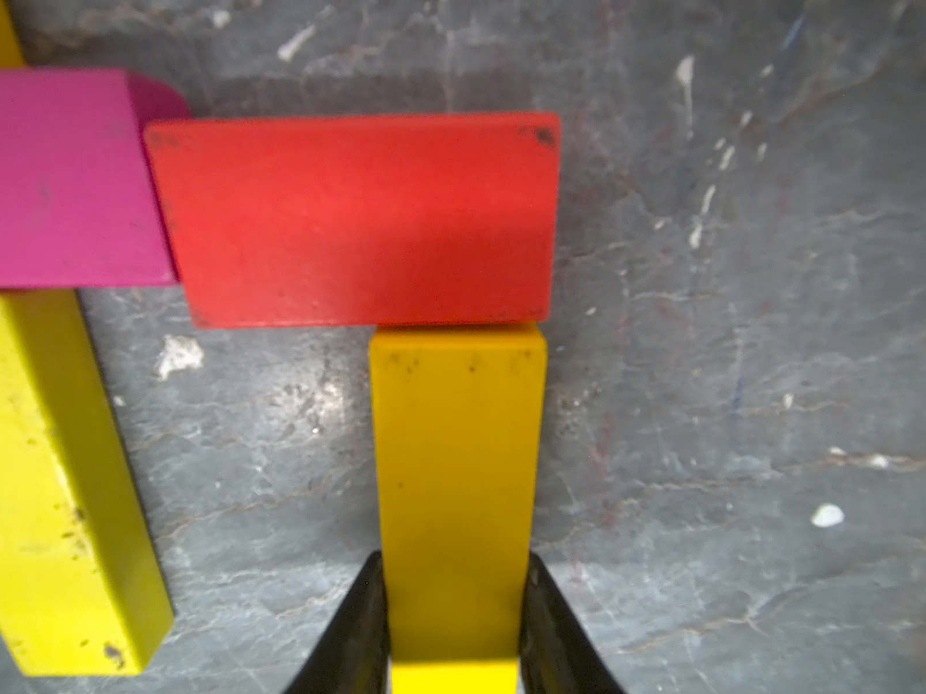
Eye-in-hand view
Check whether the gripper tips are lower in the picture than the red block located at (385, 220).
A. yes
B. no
A. yes

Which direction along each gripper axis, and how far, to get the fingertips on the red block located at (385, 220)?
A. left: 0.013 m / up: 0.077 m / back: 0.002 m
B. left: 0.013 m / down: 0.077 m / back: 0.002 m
A. left: 0.013 m / up: 0.077 m / back: 0.002 m

